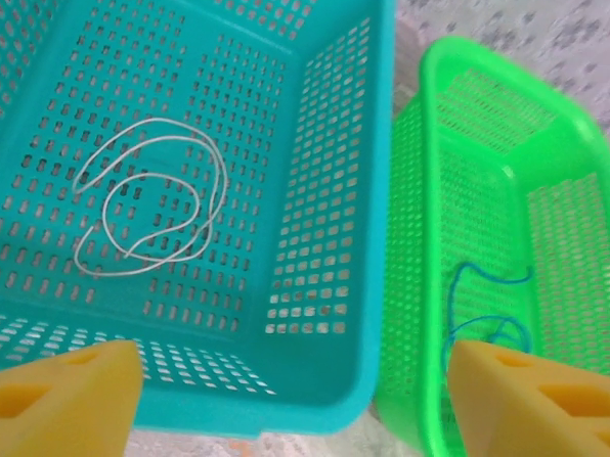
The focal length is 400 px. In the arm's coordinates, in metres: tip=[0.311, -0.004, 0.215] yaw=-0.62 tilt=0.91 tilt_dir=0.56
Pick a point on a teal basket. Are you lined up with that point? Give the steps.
Teal basket: at (365, 120)
Going straight down, the gripper lands at: (180, 365)
Offset right in the picture ≈ 0.105 m
Offset up in the picture ≈ 0.159 m
Picture right, in the arm's axes = (cos(yaw), sin(yaw)) = (cos(-0.62), sin(-0.62)) = (0.814, -0.581)
Picture up, in the arm's axes = (-sin(yaw), cos(yaw)) = (0.581, 0.814)
Move = offset right · picture right + offset up · picture up = 0.105 · (0.814, -0.581) + 0.159 · (0.581, 0.814) = (0.178, 0.068) m
Goal = tip + move = (0.311, -0.004) + (0.178, 0.068) = (0.489, 0.064) m
Length of the move = √(0.178² + 0.068²) = 0.191 m
Lined up (within 0.02 m)? 0.191 ≥ 0.02, so no
